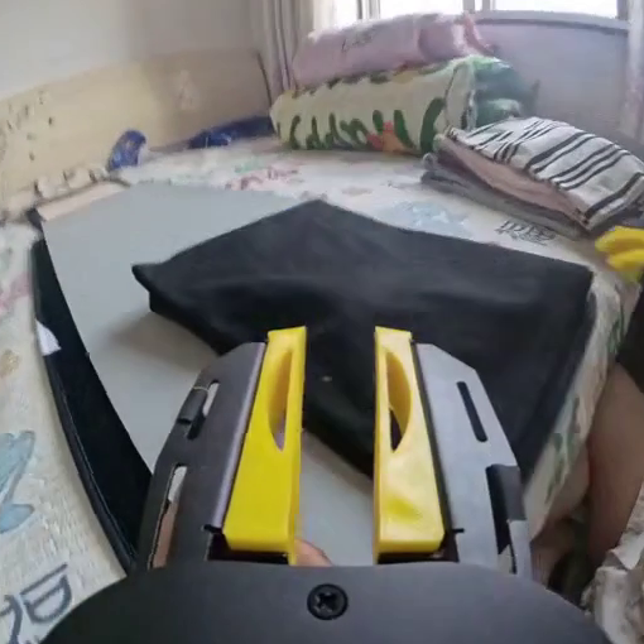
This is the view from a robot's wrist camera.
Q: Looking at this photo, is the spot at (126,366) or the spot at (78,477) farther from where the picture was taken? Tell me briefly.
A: The spot at (126,366) is more distant.
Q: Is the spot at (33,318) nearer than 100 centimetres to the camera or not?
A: Yes
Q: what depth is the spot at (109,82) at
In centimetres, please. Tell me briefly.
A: Depth: 187 centimetres.
